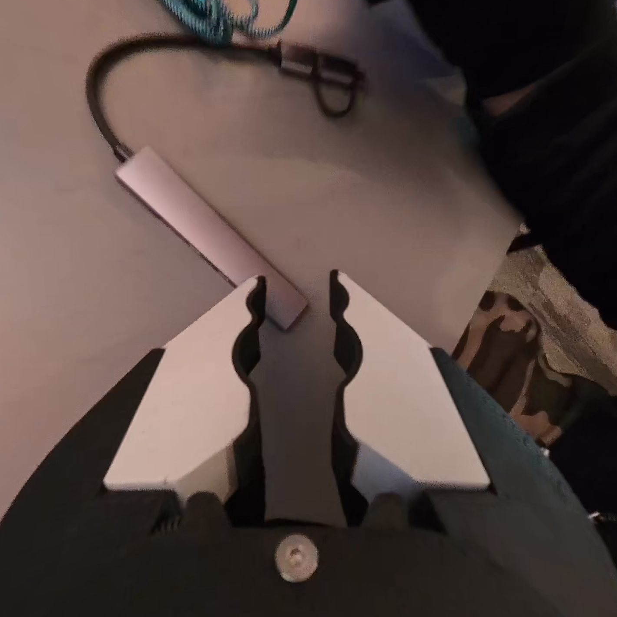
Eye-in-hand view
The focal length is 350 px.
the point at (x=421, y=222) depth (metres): 0.235
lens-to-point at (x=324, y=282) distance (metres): 0.198
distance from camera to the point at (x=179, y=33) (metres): 0.176
